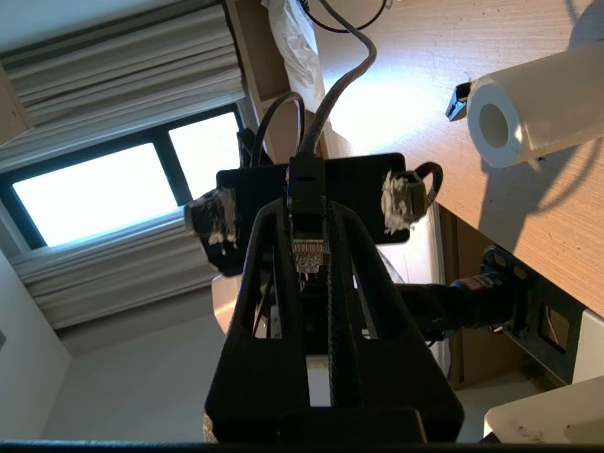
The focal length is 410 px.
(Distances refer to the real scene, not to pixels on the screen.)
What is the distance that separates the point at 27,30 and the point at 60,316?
1.876m

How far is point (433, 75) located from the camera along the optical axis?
0.634 meters

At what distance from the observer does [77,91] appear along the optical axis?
224.4 centimetres

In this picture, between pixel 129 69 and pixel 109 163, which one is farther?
pixel 109 163

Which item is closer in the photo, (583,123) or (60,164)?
(583,123)

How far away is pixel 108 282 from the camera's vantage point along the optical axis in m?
2.786

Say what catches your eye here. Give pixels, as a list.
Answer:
- black ethernet cable [307, 251]

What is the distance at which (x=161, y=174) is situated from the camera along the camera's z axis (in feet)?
8.917

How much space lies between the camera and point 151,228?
271.8 centimetres

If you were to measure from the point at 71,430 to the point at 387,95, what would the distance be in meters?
2.607

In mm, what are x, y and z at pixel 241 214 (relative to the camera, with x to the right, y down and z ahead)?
(-36, -7, 236)

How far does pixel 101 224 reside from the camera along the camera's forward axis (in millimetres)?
2773

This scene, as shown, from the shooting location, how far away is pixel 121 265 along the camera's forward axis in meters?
2.771

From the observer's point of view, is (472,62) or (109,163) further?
(109,163)

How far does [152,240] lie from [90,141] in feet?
2.478

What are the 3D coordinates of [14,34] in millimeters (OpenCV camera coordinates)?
(-1513, -1010, 2018)

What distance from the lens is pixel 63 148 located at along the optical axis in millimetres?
2390

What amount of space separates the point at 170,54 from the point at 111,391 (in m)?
2.111
